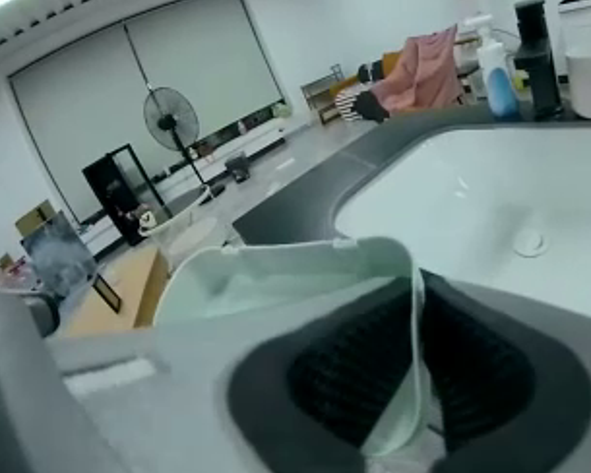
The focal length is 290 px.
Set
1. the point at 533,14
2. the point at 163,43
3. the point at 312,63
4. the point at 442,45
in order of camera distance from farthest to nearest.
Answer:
1. the point at 312,63
2. the point at 163,43
3. the point at 442,45
4. the point at 533,14

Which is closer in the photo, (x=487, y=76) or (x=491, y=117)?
(x=487, y=76)

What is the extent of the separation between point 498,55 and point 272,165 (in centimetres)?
351.9

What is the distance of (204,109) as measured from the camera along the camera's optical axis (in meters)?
4.132

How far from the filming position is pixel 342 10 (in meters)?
3.401

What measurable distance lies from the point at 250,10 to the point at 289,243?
15.079 feet

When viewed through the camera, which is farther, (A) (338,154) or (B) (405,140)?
(A) (338,154)

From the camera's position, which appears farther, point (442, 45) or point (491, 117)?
point (442, 45)

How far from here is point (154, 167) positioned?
410.7cm

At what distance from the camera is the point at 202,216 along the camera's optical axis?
3.405 metres

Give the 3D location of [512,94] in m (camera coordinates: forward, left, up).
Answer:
(0.319, -0.317, 0.204)

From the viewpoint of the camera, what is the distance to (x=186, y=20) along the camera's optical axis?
11.716 feet

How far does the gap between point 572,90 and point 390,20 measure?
11.920ft

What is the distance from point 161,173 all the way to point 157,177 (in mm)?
72

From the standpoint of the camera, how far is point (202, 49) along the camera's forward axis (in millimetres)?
3801

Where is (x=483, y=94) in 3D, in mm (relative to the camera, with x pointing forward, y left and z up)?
(2152, -1731, 1309)

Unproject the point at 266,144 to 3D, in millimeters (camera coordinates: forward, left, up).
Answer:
(4386, 474, 1310)

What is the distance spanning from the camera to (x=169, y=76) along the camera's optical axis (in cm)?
381.3

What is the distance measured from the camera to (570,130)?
244mm

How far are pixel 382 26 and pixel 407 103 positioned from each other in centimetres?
207.6

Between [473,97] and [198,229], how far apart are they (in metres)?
2.675

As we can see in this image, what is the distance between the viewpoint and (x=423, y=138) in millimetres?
471

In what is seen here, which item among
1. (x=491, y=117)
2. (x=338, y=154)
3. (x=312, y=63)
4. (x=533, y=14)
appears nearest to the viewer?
(x=533, y=14)
